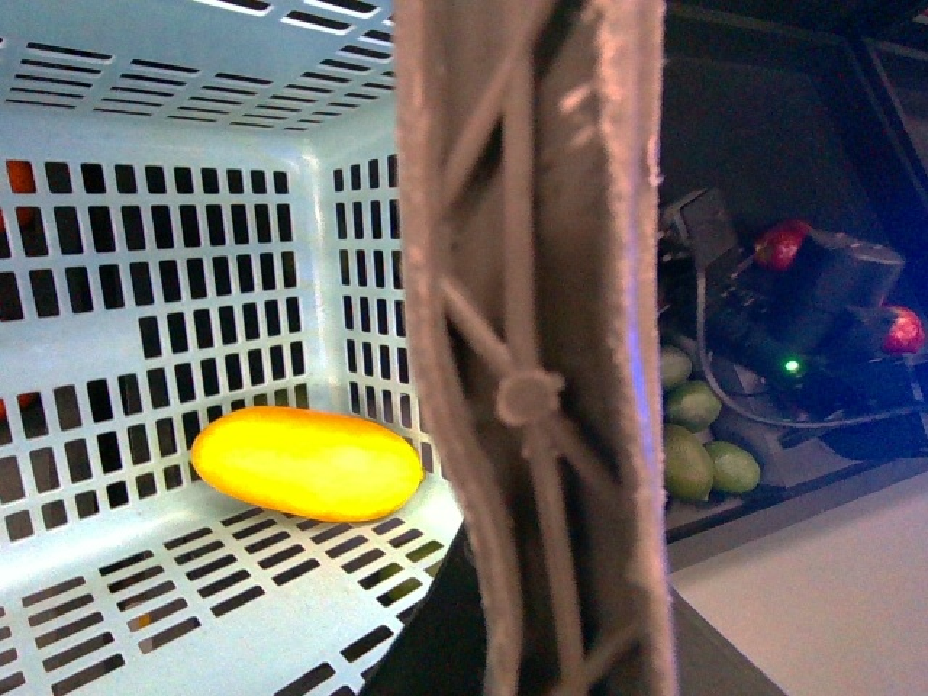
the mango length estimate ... 11.8 cm.
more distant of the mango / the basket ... The mango.
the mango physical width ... 5.4 cm.
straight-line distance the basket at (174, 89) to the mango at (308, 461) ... 17.2 cm.
